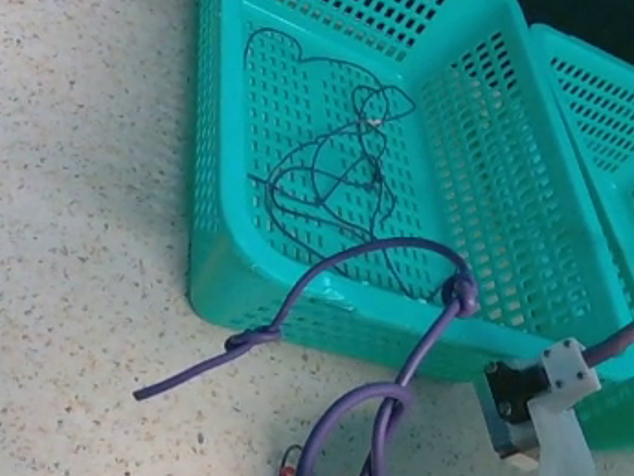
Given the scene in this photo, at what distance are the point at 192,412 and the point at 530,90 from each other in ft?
1.091

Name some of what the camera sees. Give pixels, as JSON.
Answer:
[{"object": "thin purple wire", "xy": [375, 243]}]

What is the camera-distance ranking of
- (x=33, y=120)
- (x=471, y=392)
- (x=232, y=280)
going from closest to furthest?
(x=232, y=280)
(x=33, y=120)
(x=471, y=392)

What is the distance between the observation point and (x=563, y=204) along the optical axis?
0.461m

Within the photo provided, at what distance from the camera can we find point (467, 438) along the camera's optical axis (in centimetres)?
43.9

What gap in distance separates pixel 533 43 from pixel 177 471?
416 millimetres

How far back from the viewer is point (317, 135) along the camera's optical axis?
50.6cm

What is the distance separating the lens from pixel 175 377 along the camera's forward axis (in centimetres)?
33.5

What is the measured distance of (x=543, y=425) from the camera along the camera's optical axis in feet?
0.948

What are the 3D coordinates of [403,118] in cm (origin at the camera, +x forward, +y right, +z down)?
(58.1, 6.9, -9.5)

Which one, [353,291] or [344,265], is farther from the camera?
[344,265]

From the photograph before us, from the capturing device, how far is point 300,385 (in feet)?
1.270

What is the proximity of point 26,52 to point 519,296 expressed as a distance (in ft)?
1.080

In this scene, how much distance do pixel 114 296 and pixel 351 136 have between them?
0.241 metres

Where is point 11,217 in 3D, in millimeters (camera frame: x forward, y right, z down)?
(341, -148, -10)

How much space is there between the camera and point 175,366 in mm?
349

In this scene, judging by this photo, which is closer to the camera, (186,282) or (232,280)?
(232,280)

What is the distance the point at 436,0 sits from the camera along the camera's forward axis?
0.577 meters
